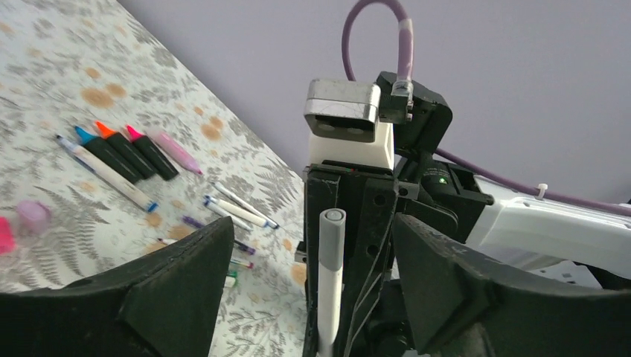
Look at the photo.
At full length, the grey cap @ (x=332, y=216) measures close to 3.3 centimeters.
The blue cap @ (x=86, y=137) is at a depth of 39.5 centimeters.
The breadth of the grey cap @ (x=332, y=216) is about 1.3 centimeters.
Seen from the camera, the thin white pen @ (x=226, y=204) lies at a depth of 49.2 centimeters.
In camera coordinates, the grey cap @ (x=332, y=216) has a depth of 17.0 centimeters.
